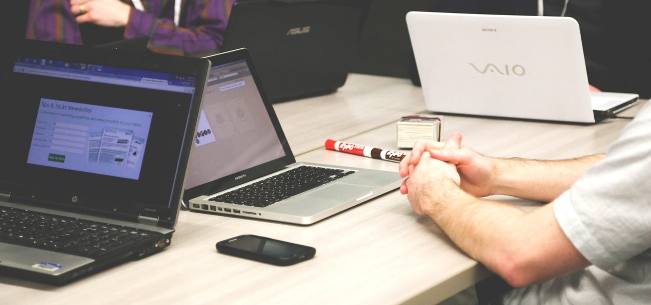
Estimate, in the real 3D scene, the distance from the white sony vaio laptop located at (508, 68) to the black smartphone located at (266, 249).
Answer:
Approximately 0.75m.
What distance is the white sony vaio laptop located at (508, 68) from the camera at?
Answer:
Approximately 1.94m.
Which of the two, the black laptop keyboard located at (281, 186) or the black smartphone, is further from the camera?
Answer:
The black laptop keyboard.
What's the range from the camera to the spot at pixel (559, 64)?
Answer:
Approximately 1.87m.
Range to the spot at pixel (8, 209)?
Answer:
Approximately 1.49m.
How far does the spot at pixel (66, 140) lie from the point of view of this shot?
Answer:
Approximately 1.47m.
